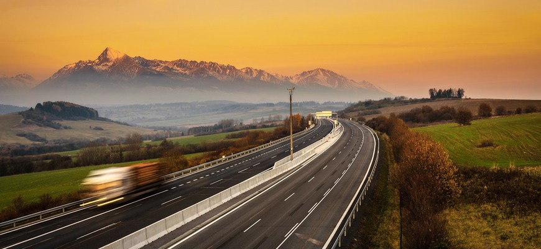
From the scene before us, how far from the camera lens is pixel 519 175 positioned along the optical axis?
5878cm

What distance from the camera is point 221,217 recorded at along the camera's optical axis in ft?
115

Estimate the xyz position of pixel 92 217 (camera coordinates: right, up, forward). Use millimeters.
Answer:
(-16097, -8400, 36000)

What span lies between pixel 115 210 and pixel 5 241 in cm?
1006

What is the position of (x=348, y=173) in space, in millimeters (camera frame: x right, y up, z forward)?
(11489, -7278, 58656)

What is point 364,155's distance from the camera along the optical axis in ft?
259

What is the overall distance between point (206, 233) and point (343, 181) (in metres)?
26.7

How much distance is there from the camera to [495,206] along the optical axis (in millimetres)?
48969

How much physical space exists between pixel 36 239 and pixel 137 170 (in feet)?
43.5

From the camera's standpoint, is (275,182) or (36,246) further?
(275,182)

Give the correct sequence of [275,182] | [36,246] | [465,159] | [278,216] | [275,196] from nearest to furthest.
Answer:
[36,246]
[278,216]
[275,196]
[275,182]
[465,159]

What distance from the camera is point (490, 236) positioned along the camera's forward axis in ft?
128

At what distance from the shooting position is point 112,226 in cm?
3231

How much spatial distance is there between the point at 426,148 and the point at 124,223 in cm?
3654

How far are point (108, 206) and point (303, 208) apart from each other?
19.5 meters

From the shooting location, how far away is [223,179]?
55.5 m

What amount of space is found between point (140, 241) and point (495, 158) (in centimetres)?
6849

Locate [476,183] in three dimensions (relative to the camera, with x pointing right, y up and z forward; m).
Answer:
(30.34, -8.67, 58.81)

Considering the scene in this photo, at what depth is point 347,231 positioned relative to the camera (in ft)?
105

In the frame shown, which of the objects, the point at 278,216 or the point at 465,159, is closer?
the point at 278,216

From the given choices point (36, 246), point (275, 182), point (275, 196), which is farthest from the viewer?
point (275, 182)

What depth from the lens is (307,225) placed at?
1282 inches

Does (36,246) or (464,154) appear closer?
(36,246)
